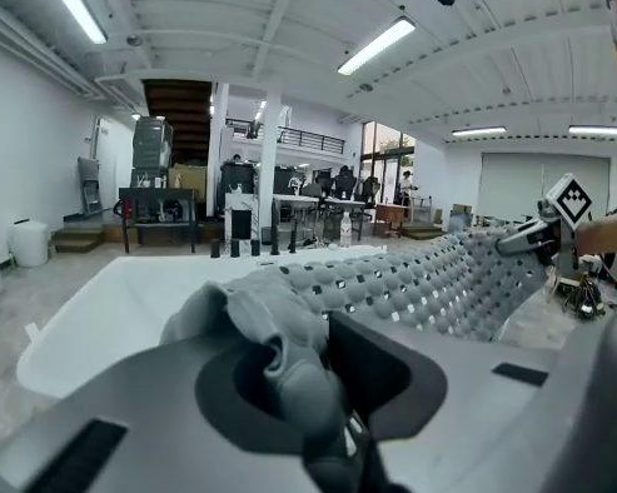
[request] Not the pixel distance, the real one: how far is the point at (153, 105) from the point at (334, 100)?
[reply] ~11 ft.
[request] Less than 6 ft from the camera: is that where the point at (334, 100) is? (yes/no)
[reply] No.
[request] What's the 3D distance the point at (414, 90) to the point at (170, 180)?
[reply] ~14 ft.
